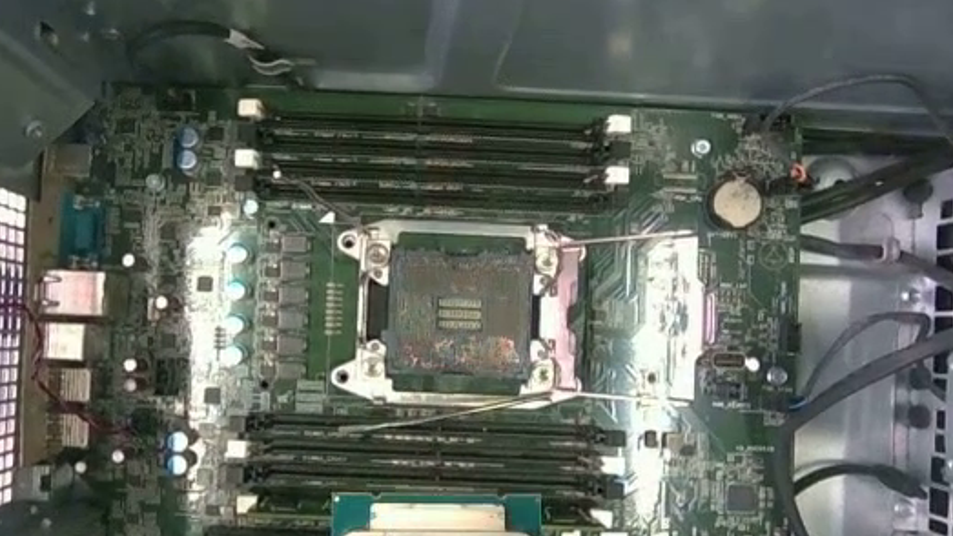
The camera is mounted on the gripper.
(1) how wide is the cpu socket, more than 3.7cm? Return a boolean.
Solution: True
